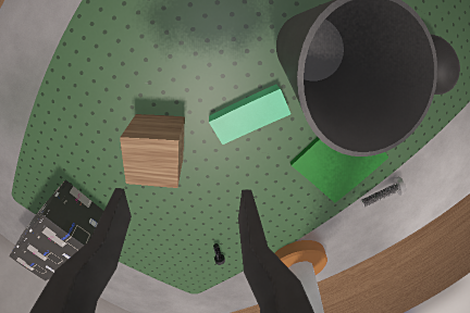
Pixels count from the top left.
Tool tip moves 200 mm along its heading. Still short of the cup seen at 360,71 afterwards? No.
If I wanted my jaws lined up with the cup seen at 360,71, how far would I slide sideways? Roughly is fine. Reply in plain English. For the fingers to line up with the cup seen at 360,71, the hand should shift 130 mm to the right.
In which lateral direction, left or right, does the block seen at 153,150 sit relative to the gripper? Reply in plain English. From the hand's current position, the block seen at 153,150 is to the left.
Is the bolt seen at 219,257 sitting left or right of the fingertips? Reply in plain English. Aligning the TCP with the bolt seen at 219,257 requires a shift to the right.
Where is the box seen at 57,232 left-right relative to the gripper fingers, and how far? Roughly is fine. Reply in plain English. The left/right gap between the gripper fingers and the box seen at 57,232 measures 155 mm to the left.
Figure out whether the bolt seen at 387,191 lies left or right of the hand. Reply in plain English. Measured against the claw, the bolt seen at 387,191 lies right.
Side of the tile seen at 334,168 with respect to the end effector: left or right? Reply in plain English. Relative to my fingers, the tile seen at 334,168 is on my right.
